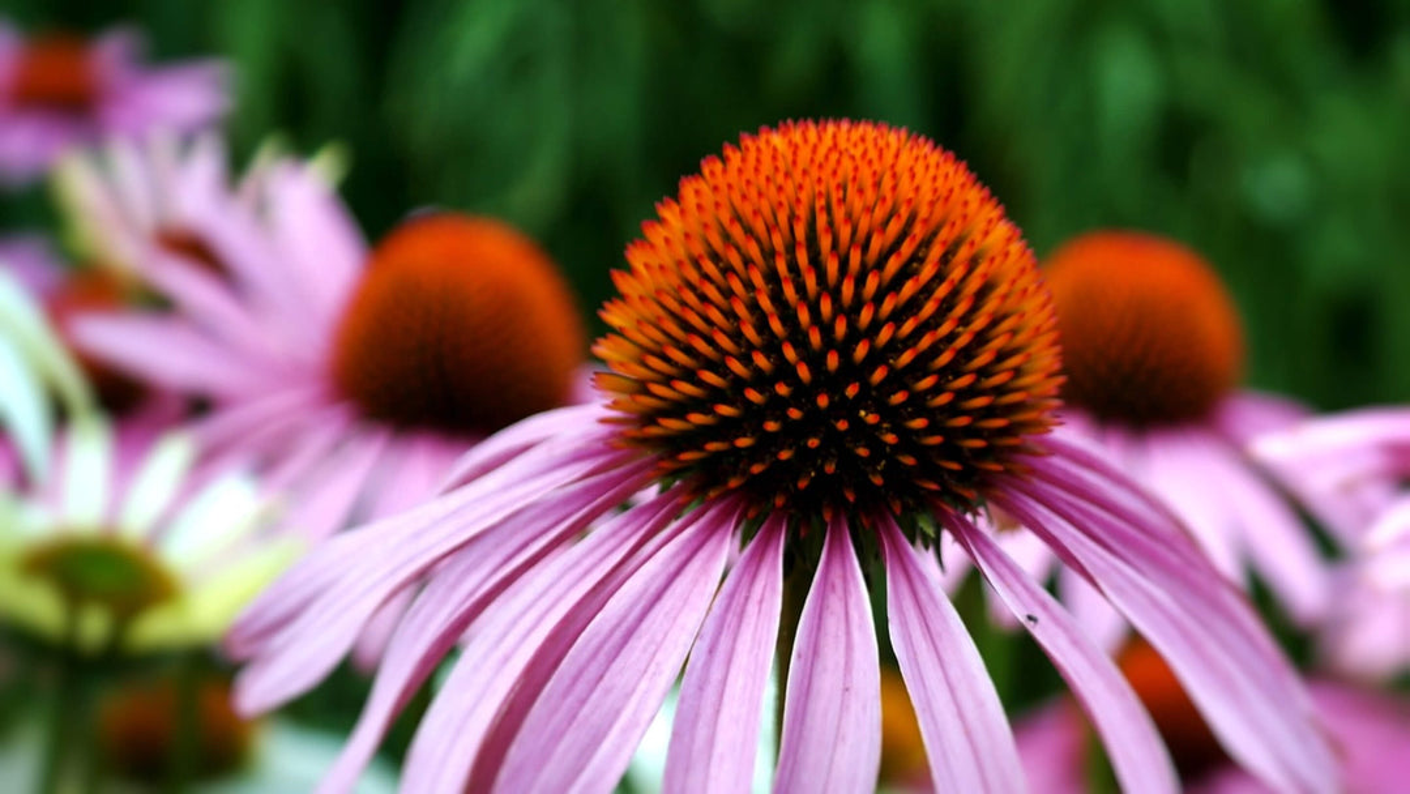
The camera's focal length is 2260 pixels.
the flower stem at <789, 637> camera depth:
0.164 meters
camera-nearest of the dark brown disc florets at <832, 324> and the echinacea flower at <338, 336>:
the dark brown disc florets
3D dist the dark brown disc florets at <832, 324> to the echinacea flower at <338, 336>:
0.114 meters
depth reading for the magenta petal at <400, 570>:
0.161 meters
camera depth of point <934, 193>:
0.178 meters
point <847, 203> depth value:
0.176 meters
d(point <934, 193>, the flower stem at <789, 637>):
0.038 meters
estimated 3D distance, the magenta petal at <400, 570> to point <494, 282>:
0.113 meters
